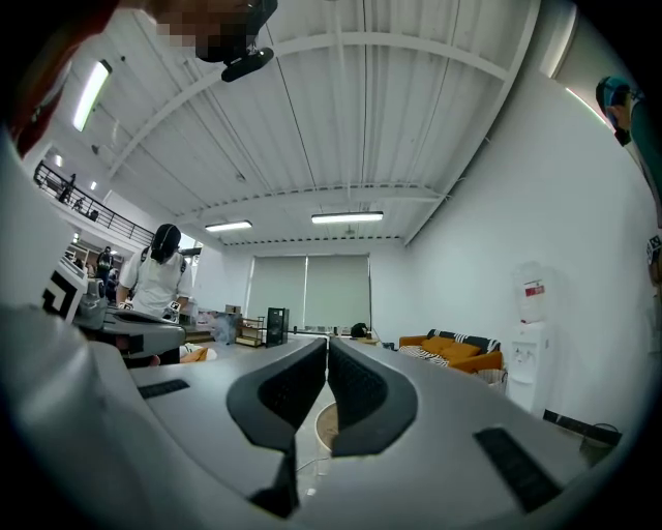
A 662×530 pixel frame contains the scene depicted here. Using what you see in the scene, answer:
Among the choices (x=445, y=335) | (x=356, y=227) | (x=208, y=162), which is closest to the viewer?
(x=208, y=162)

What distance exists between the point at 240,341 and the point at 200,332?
1087 millimetres

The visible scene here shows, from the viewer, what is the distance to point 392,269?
12.352ft

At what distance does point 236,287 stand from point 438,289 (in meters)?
5.019

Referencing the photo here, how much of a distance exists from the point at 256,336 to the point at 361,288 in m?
2.973

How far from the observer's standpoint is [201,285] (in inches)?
171.69

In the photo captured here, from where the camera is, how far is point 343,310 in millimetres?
3817

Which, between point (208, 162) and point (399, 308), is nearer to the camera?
point (208, 162)

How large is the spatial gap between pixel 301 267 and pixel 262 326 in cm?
188.5

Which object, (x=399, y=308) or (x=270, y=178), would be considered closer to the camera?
(x=270, y=178)

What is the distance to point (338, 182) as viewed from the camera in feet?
7.163

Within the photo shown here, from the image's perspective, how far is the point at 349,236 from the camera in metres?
3.942

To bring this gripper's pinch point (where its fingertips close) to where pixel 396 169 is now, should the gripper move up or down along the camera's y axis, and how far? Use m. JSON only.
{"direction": "up", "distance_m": 1.341}

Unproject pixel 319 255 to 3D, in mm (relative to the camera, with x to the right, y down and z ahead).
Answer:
(-326, -222, 4204)

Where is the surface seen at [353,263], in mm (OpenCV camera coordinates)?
(583, 2, 4083)

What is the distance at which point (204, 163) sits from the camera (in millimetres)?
1626

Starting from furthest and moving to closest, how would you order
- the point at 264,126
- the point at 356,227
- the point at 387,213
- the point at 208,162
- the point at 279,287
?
the point at 279,287 > the point at 356,227 > the point at 387,213 > the point at 208,162 > the point at 264,126

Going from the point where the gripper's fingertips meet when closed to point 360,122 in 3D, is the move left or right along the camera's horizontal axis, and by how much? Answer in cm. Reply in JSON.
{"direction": "right", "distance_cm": 31.3}

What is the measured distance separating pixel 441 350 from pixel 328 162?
291.7cm

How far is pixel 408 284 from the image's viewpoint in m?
3.602

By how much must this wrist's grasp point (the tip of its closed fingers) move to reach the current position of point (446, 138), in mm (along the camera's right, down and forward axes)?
(1342, -1505, 1162)

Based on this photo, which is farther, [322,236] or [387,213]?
[322,236]

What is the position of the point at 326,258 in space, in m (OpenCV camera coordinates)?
(-0.131, -0.139, 4.231)

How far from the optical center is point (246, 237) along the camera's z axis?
13.156ft

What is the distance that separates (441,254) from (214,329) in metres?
5.351

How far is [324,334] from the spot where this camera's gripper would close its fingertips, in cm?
397.5

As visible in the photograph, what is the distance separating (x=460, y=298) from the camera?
1.813 metres
